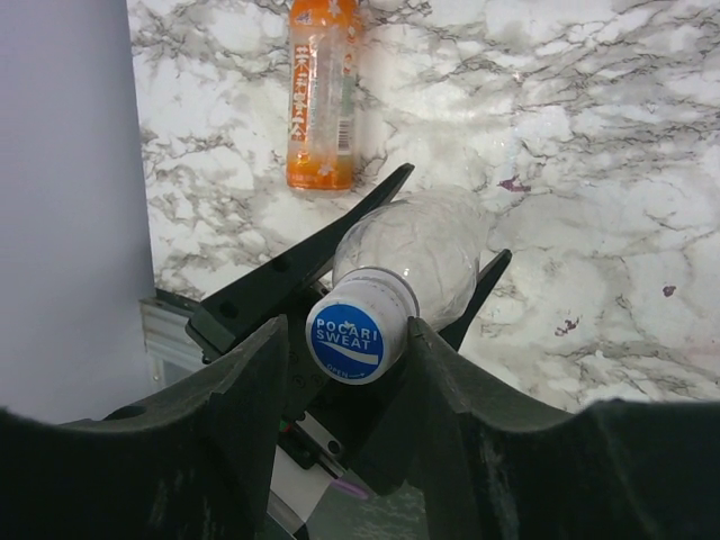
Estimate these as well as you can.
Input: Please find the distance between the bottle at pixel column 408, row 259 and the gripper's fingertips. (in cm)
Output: ~4 cm
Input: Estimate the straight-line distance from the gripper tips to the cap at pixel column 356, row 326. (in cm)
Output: ~2 cm
